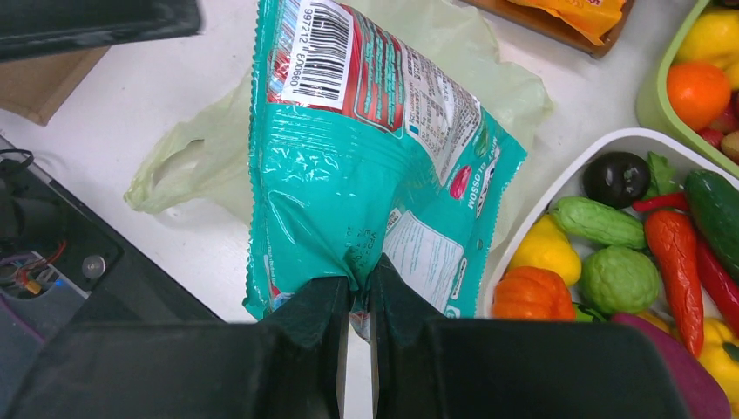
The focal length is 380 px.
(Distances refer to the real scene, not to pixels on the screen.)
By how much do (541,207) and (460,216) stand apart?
241 mm

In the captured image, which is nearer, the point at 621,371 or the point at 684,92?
the point at 621,371

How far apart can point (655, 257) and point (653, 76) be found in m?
0.19

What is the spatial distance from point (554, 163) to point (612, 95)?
110 mm

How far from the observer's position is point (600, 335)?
0.03 metres

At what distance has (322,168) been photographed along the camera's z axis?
0.11 meters

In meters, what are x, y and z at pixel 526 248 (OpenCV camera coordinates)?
(0.166, 0.041, 0.391)

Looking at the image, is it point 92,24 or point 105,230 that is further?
point 105,230

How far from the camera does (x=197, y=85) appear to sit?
19.14 inches

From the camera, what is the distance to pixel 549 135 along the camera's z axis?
458 mm

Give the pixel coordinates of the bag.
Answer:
[201,157]

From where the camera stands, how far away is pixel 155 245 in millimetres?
477

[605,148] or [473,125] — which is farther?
[605,148]

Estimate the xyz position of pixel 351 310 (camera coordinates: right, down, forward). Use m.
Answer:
(-0.005, 0.031, 0.117)

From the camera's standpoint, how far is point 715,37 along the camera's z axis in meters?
0.40

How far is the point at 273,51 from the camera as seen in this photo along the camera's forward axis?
11.1 cm

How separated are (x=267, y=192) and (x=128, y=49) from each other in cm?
52.7

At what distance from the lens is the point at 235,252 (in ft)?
1.54
